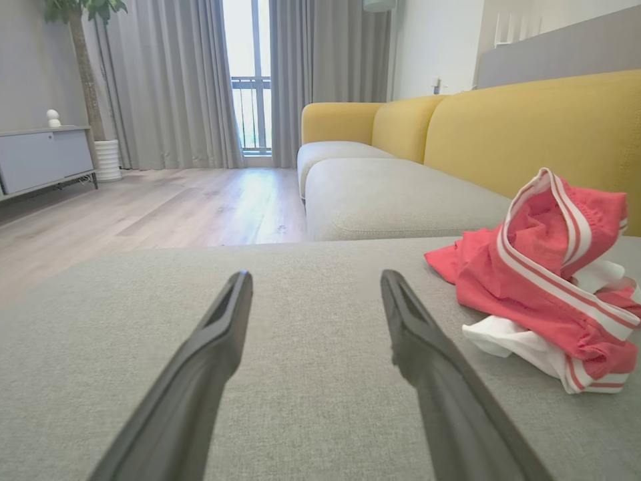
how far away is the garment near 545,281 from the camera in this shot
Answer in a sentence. The range from the camera to the garment near 545,281 is 24.9cm.
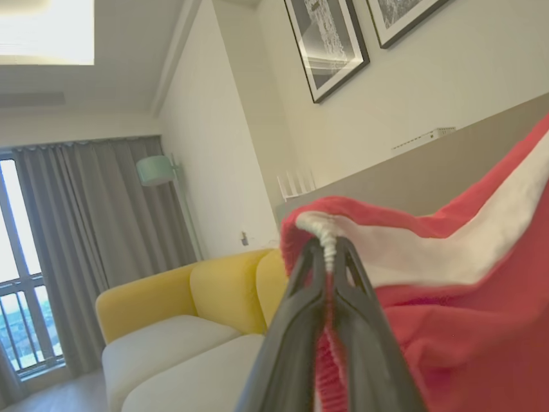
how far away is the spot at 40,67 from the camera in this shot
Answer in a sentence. The range from the camera to the spot at 40,67 is 262.7cm.
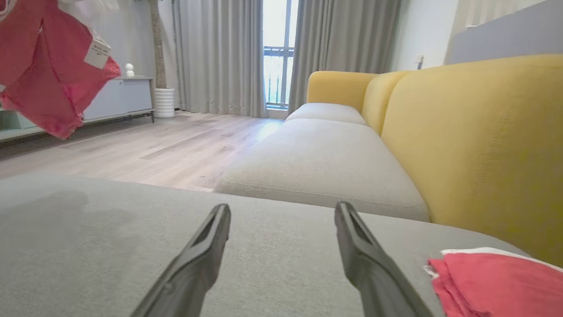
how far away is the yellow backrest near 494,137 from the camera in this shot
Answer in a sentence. The range from the camera to the yellow backrest near 494,137 is 50.3cm.
